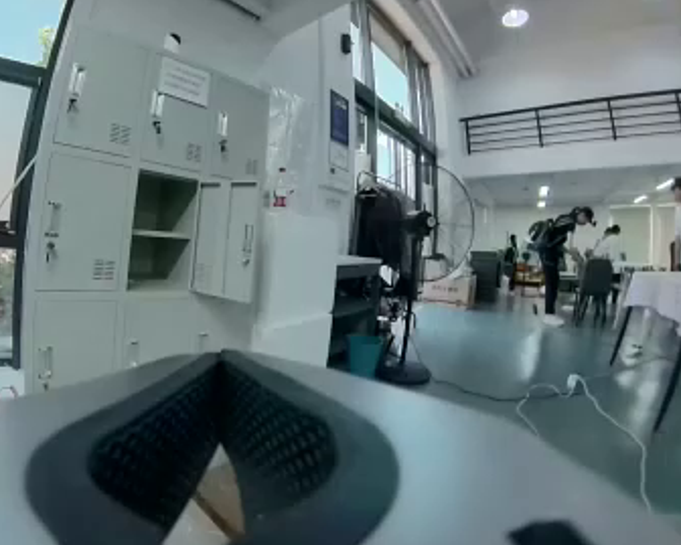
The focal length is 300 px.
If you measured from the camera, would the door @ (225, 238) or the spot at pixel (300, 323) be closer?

the door @ (225, 238)

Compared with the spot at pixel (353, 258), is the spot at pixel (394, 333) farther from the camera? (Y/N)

Y

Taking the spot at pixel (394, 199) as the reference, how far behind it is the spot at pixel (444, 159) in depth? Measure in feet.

approximately 8.8ft

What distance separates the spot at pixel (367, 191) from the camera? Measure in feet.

approximately 9.1ft

